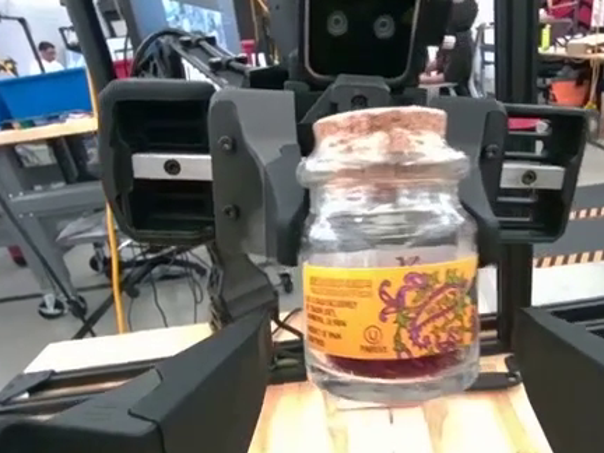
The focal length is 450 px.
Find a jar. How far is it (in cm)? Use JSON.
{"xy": [389, 250], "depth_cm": 8.7}
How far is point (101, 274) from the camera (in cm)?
295.2
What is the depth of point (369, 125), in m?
0.090
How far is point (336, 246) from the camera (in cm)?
9.0
